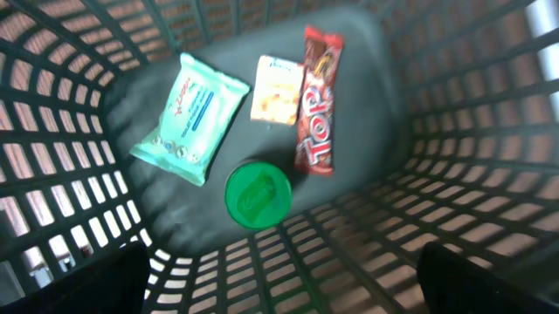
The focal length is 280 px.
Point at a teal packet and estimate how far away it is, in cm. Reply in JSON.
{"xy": [177, 147], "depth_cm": 31.5}
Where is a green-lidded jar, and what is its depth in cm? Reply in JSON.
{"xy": [258, 195], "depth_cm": 27.0}
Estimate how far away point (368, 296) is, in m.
0.187
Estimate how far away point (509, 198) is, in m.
0.225
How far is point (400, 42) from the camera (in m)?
0.330
